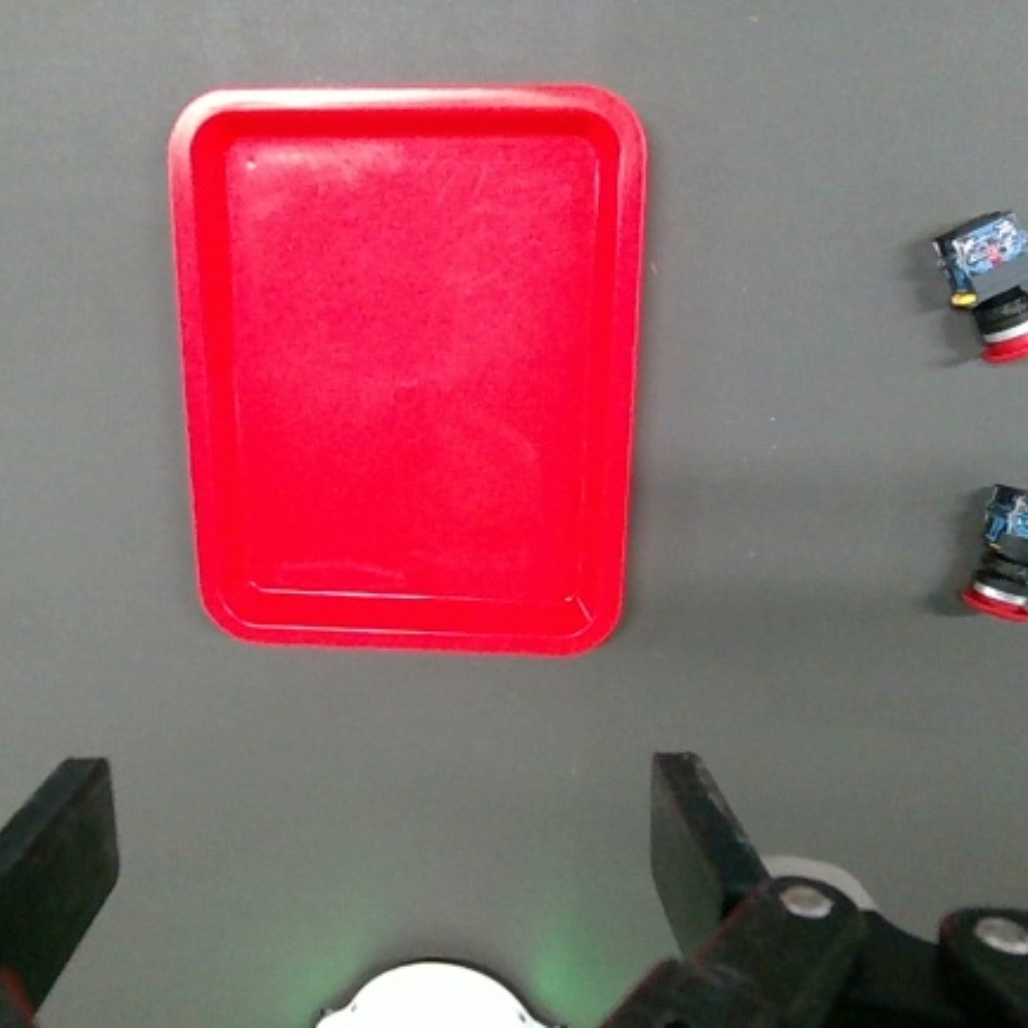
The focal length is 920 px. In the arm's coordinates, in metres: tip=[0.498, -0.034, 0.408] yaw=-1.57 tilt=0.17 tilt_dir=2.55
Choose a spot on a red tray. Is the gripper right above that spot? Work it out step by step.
Red tray: pixel (407, 362)
Spot straight below the gripper: (492, 414)
Error right in the image ≈ -0.051 m
Error up in the image ≈ 0.033 m
Image right, in the arm's axes = (cos(yaw), sin(yaw)) = (cos(-1.57), sin(-1.57)) = (0.001, -1.000)
Image up, in the arm's axes = (-sin(yaw), cos(yaw)) = (1.000, 0.001)
Move = error right × image right + error up × image up = -0.051 × (0.001, -1.000) + 0.033 × (1.000, 0.001) = (0.033, 0.051) m
Goal = tip + move = (0.498, -0.034) + (0.033, 0.051) = (0.531, 0.017) m
Length of the move = √(0.033² + 0.051²) = 0.061 m
Lined up (within 0.02 m)? 0.061 ≥ 0.02, so no
